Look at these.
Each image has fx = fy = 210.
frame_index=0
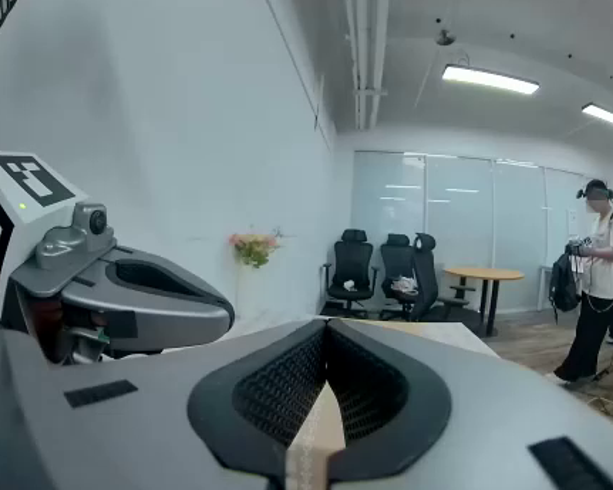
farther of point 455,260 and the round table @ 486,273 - Point 455,260
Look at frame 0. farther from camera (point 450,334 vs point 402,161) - Point 402,161
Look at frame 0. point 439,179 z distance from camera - 2.39 metres
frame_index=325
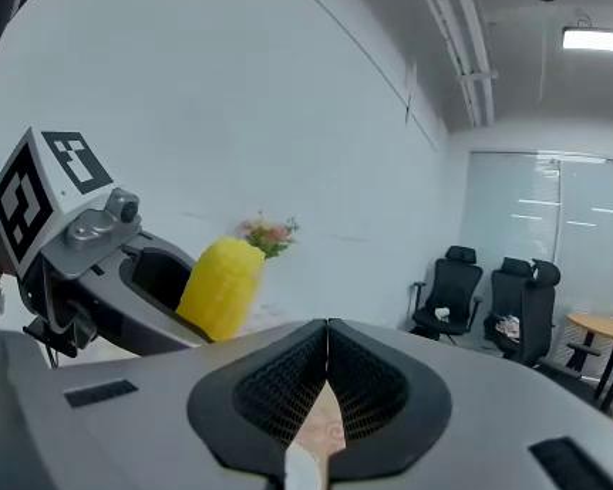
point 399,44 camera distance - 1.03 metres
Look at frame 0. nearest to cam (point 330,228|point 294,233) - Point 294,233
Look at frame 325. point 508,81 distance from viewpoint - 1.29 metres
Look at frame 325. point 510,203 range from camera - 1.51 metres
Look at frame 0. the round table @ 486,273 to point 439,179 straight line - 1.33 metres
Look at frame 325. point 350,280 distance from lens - 1.17 metres
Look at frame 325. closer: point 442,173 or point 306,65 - Point 306,65
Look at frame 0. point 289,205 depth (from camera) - 1.25 metres
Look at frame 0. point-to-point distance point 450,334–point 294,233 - 1.02 metres
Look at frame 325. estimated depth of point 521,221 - 1.45 metres
